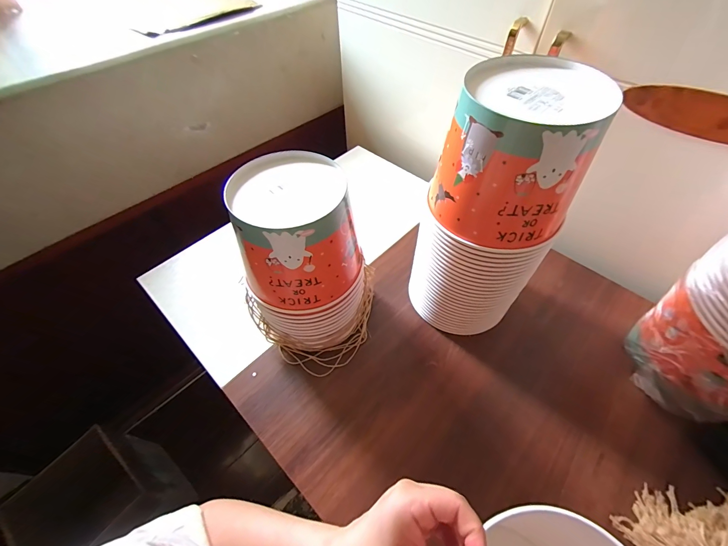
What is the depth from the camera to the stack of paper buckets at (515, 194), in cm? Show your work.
Edges: (563, 58), (432, 326)
Real size across the line of sight ≈ 37.8 cm
Apparent size = √((563 − 432)² + (326 − 58)²) = 298 px
Focal length ≈ 320 px
Distance from the camera = focal length × real size ÷ apparent size = 320 × 37.8 ÷ 298 = 40.6 cm
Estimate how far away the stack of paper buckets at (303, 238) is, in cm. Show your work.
Edges: (274, 152), (324, 348)
Real size across the line of sight ≈ 27.2 cm
Apparent size = √((324 − 274)² + (348 − 152)²) = 202 px
Distance from the camera = focal length × real size ÷ apparent size = 320 × 27.2 ÷ 202 = 43.1 cm
